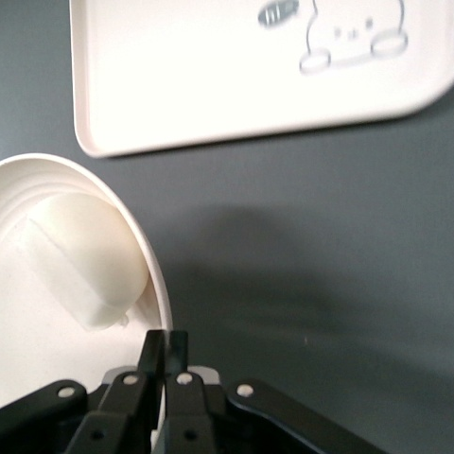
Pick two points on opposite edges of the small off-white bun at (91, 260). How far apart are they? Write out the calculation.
Actual size ~ 6.2 cm
Edge pixels: (43, 200), (129, 307)
Size in pixels = sqrt((129 - 43)**2 + (307 - 200)**2) = 137 px
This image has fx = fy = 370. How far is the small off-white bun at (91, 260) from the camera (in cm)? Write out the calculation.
Depth = focal length * actual size / size in pixels = 370 * 6.2 / 137 = 16.7 cm
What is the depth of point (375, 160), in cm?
21.3
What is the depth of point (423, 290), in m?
0.20
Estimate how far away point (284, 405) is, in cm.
10.4
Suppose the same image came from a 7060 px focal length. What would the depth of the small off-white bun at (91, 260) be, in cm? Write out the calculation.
Depth = focal length * actual size / size in pixels = 7060 * 6.2 / 137 = 319.5 cm
